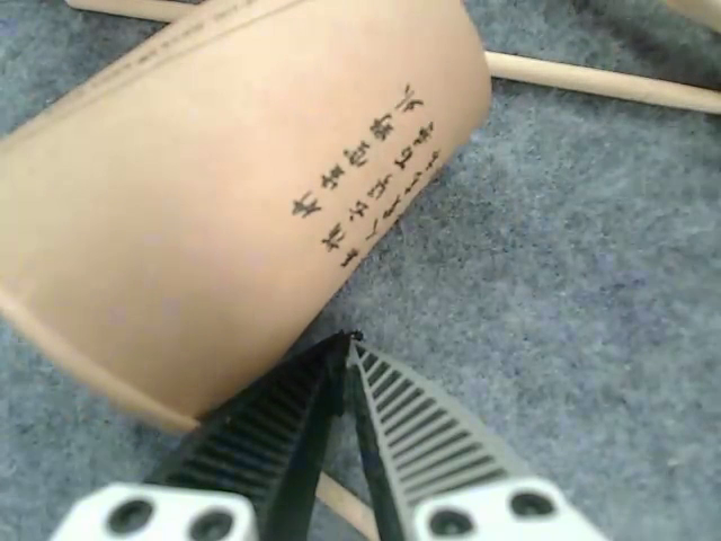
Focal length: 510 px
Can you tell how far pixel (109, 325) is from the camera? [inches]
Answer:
3.0 inches
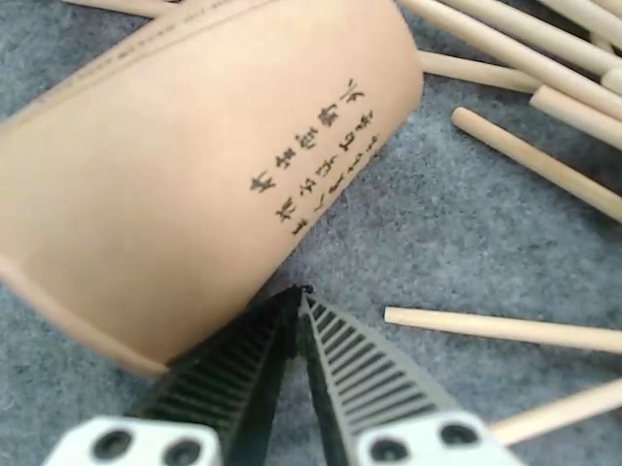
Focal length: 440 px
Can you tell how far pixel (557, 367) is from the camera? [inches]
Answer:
4.9 inches
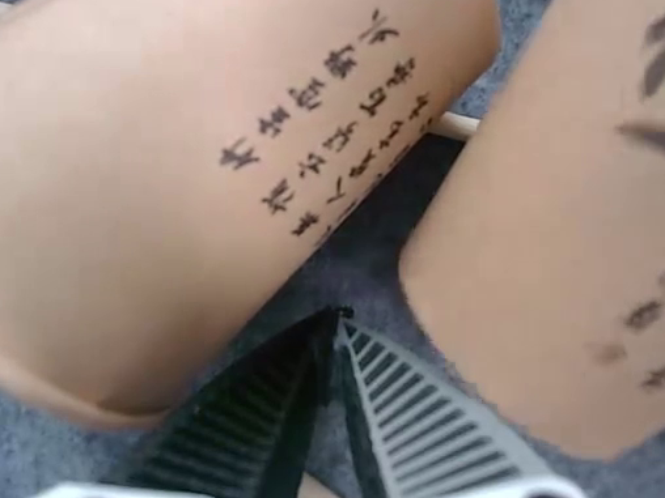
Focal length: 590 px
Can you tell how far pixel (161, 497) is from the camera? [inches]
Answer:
2.9 inches
